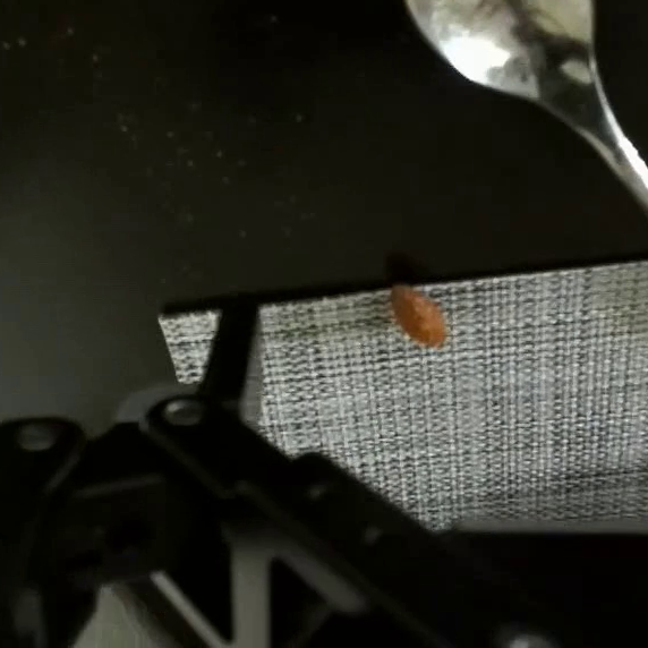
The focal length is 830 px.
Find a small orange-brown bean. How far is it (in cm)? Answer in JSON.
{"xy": [414, 306], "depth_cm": 20.7}
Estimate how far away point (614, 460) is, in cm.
24.3
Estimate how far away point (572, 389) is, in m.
0.230
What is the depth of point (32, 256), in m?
0.210
